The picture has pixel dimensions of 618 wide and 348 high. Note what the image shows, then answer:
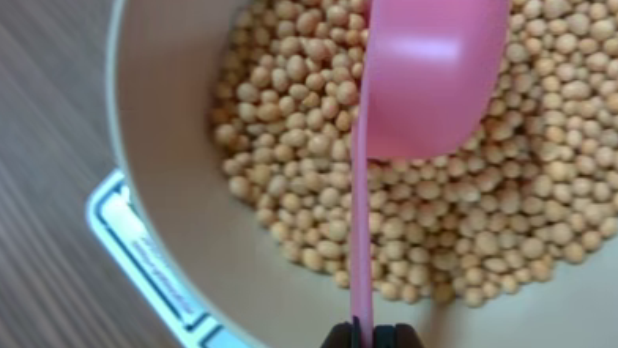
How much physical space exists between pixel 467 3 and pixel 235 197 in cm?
9.3

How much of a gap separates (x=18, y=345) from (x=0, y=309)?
0.060ft

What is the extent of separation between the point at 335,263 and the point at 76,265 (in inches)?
5.43

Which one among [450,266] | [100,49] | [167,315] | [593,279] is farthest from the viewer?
[100,49]

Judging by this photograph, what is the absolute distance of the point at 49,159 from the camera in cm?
25.4

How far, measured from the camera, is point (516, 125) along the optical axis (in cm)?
16.1

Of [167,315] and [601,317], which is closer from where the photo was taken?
[601,317]

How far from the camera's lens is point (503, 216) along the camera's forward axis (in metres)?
0.156

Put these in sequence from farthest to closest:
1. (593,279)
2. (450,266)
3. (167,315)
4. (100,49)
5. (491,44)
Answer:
1. (100,49)
2. (167,315)
3. (450,266)
4. (593,279)
5. (491,44)

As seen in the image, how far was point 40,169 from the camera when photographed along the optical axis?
25.4cm

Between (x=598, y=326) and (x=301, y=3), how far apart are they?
13.3 centimetres

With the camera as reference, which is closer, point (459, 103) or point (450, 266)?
point (459, 103)

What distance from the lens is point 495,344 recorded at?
134mm

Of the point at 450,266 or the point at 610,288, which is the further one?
the point at 450,266

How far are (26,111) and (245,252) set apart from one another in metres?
0.166

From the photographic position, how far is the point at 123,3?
0.448 ft

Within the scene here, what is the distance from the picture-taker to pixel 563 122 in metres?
0.156

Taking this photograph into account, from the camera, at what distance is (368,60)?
0.118m

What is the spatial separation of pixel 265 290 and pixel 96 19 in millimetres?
180

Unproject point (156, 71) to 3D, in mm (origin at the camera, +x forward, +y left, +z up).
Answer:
(149, 42, 29)

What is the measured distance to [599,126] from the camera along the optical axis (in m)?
0.152

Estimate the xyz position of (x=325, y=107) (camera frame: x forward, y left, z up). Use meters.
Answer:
(0.170, -0.006, 0.022)

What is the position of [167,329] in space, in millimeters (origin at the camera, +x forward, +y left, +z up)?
(232, 60, -67)
